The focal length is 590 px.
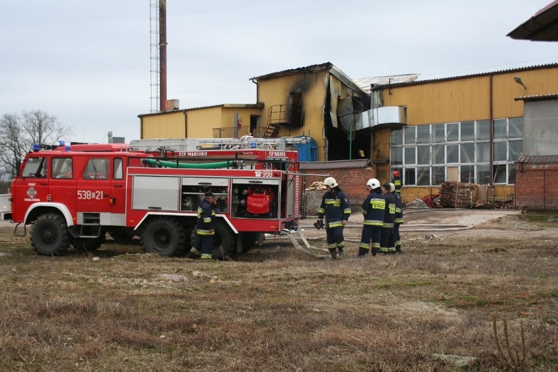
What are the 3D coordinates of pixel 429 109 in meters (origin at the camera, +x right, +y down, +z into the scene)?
(8.19, -4.14, 32.06)

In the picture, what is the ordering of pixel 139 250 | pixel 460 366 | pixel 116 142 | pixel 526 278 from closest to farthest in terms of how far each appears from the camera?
pixel 460 366 < pixel 526 278 < pixel 139 250 < pixel 116 142

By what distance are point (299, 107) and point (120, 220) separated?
24.6m

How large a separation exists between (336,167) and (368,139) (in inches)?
294

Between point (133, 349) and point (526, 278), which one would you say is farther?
point (526, 278)

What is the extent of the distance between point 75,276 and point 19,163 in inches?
225

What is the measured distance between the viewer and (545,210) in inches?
843

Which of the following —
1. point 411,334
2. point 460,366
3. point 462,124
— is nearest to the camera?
point 460,366

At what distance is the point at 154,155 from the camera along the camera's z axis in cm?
1523

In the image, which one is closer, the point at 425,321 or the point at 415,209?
the point at 425,321

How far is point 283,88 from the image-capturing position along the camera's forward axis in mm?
37719

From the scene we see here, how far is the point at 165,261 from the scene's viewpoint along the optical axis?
1189 cm

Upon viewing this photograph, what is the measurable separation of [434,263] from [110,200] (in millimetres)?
7376

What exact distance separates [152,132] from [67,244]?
31821 mm

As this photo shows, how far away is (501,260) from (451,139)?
838 inches

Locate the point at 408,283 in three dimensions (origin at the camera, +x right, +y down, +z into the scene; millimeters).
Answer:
(1950, 1467, 8914)

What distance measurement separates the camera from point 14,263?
12.0 m

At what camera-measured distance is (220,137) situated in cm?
3891

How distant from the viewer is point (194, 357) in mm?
5363

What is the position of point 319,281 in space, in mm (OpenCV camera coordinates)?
(643, 1497, 9289)

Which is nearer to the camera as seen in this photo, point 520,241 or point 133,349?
point 133,349

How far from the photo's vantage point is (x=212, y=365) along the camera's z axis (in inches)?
203

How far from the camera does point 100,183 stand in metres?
13.7
